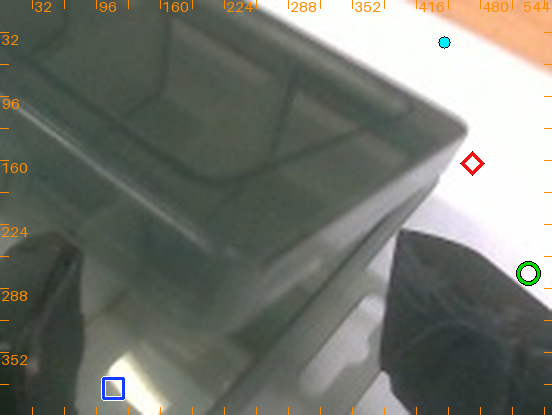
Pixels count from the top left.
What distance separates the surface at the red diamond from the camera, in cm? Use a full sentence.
The camera is separated from the surface at the red diamond by 25.3 cm.
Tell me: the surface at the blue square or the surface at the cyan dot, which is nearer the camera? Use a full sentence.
The nearer to the camera, of the surface at the blue square and the surface at the cyan dot, is the surface at the blue square.
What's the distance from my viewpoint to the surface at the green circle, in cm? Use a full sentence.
In this image, the depth of the surface at the green circle is roughly 22.5 cm.
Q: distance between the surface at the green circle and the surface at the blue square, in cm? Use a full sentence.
Between the surface at the green circle and the surface at the blue square, the distance is 13.4 cm.
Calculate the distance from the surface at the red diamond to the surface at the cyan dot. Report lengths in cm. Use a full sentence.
Taking depth into account, the surface at the red diamond and the surface at the cyan dot are 6.9 cm apart.
